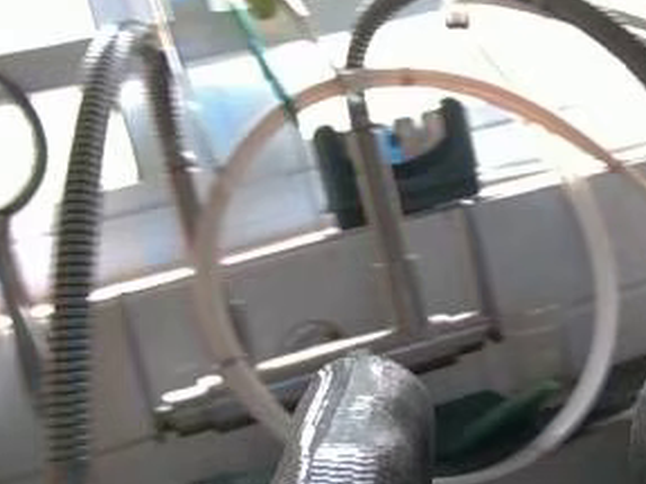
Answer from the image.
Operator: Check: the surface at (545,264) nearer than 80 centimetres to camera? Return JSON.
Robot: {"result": true}
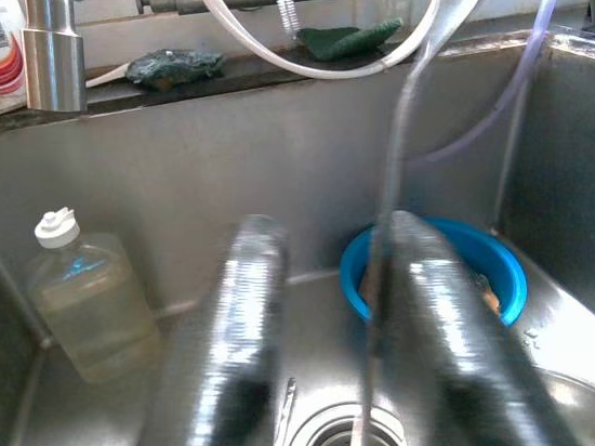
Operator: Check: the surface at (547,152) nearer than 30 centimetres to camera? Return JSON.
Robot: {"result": false}
